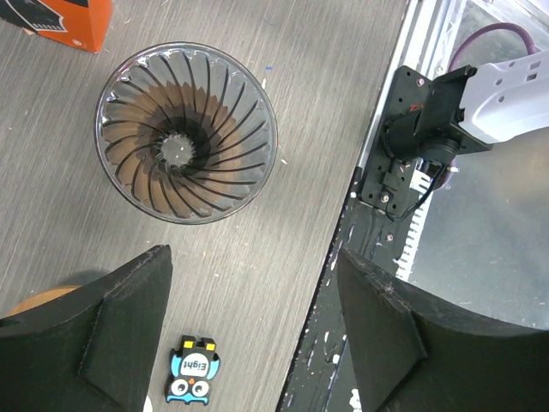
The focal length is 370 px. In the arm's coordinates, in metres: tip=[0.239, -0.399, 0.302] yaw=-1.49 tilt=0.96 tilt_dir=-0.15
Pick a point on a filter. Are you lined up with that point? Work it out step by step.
Filter: pixel (187, 124)
Where the gripper would land if lowered vertically: (178, 236)
Gap right in the image: about -0.009 m (measured in the arm's xy plane; from this camera angle, the point appears right of the landing spot)
Gap up in the image: about 0.089 m
Image right, in the arm's axes = (cos(yaw), sin(yaw)) = (cos(-1.49), sin(-1.49)) = (0.081, -0.997)
Image up, in the arm's axes = (-sin(yaw), cos(yaw)) = (0.997, 0.081)
Move = gap right * image right + gap up * image up = -0.009 * (0.081, -0.997) + 0.089 * (0.997, 0.081) = (0.088, 0.016) m
Goal = tip + move = (0.239, -0.399) + (0.088, 0.016) = (0.327, -0.383) m
Distance to move = sqrt(0.088^2 + 0.016^2) = 0.089 m
Lined up (within 0.02 m)? 0.089 >= 0.02, so no
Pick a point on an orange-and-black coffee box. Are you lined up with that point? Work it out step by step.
Orange-and-black coffee box: pixel (70, 21)
Where the gripper would land if lowered vertically: (178, 236)
Gap right in the image: about -0.105 m
Gap up in the image: about 0.195 m
Image right, in the arm's axes = (cos(yaw), sin(yaw)) = (cos(-1.49), sin(-1.49)) = (0.081, -0.997)
Image up, in the arm's axes = (-sin(yaw), cos(yaw)) = (0.997, 0.081)
Move = gap right * image right + gap up * image up = -0.105 * (0.081, -0.997) + 0.195 * (0.997, 0.081) = (0.186, 0.120) m
Goal = tip + move = (0.239, -0.399) + (0.186, 0.120) = (0.425, -0.279) m
Distance to move = sqrt(0.186^2 + 0.120^2) = 0.221 m
Lined up (within 0.02 m)? 0.221 >= 0.02, so no
